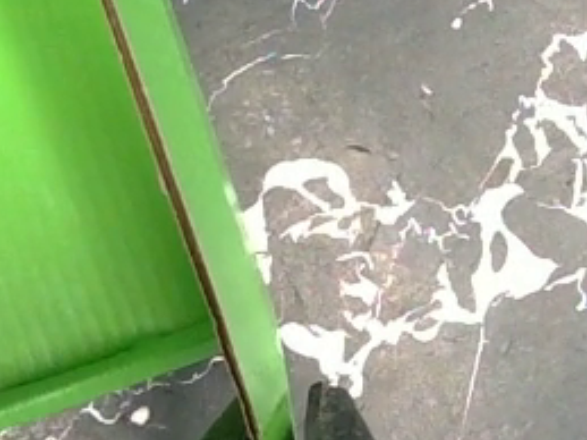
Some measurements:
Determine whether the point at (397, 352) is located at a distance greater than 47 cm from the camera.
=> no
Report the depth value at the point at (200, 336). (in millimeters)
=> 218 mm
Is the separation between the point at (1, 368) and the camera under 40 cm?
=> yes
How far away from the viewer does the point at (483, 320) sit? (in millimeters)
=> 240 mm
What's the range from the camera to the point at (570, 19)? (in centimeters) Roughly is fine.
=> 24 cm
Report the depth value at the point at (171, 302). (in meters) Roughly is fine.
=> 0.23 m
